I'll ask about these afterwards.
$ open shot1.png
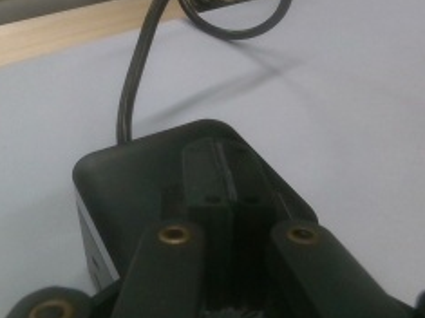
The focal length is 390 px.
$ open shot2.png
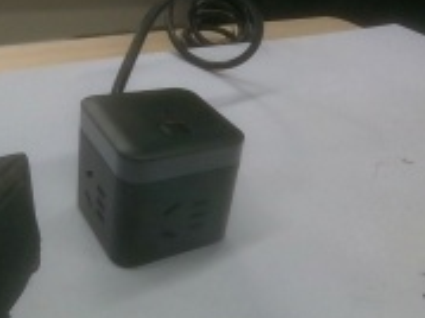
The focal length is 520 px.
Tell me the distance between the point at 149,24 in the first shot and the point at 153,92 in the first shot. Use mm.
59 mm
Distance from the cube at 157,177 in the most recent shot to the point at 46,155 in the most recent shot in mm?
112 mm
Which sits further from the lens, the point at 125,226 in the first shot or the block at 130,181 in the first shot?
the block at 130,181 in the first shot
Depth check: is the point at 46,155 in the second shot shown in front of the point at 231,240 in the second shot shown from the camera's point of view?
no
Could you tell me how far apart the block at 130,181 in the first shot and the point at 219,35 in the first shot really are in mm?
214 mm
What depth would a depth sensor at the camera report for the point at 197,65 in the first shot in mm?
275 mm
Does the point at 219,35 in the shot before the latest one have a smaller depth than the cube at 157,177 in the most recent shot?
no
